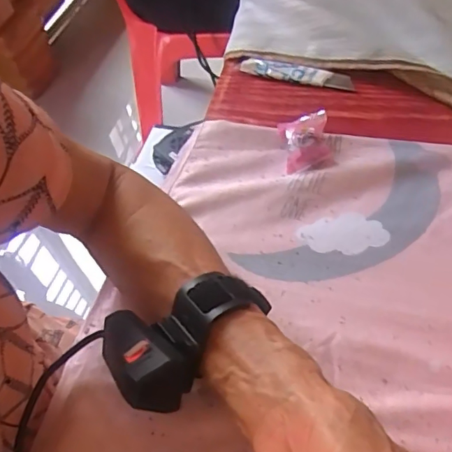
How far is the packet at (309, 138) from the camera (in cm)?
42.4
